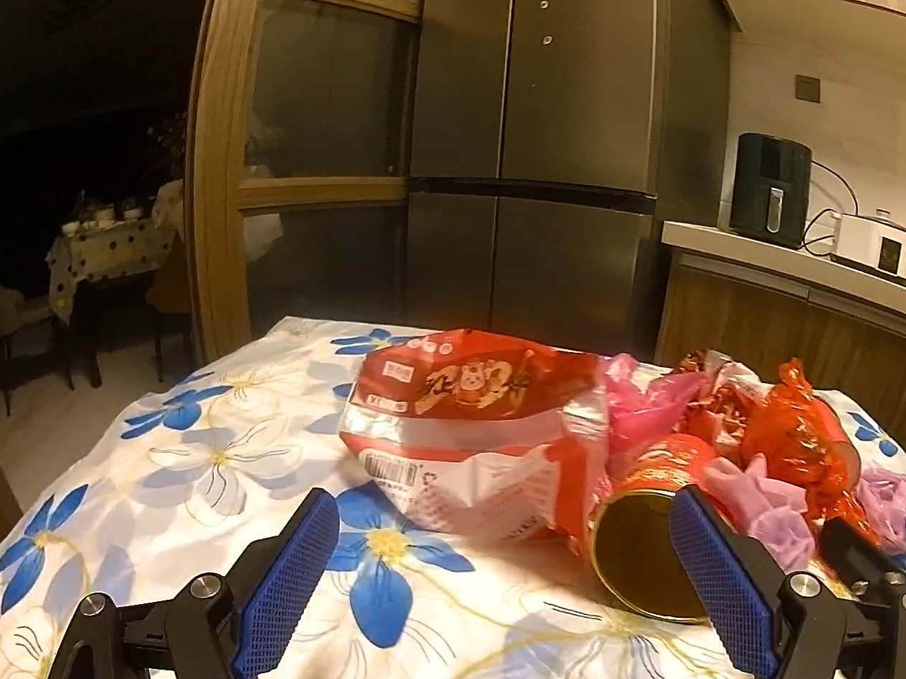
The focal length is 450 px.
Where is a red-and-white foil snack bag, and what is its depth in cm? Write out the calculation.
Location: (479, 433)
Edges: (456, 533), (493, 333)
Span in pixels = √((493 − 456)² + (533 − 333)²) = 203 px
Actual span ≈ 11.0 cm
Distance from the camera = focal length × actual span ÷ span in pixels = 450 × 11.0 ÷ 203 = 24.4 cm
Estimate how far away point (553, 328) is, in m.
0.984
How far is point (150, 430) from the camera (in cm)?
25.1
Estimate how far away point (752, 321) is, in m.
0.817
